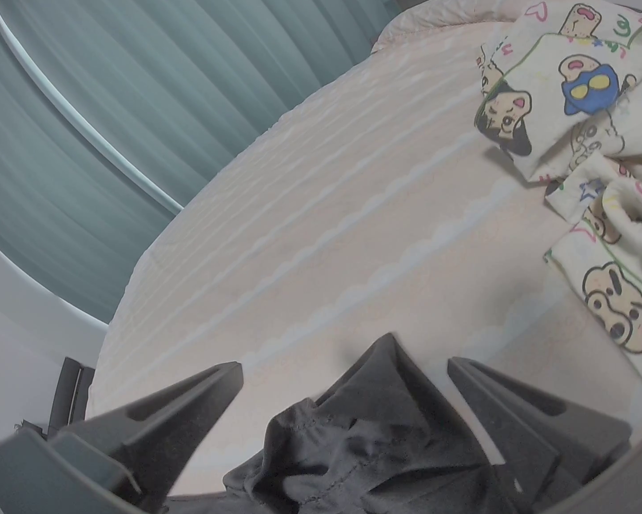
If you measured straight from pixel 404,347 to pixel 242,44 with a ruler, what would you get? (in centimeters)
133.2
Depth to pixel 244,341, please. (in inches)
8.5
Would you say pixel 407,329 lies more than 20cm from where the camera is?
No.
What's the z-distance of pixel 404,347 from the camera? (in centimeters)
12.6
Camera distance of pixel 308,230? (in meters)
0.253
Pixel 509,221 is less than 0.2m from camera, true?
Yes.
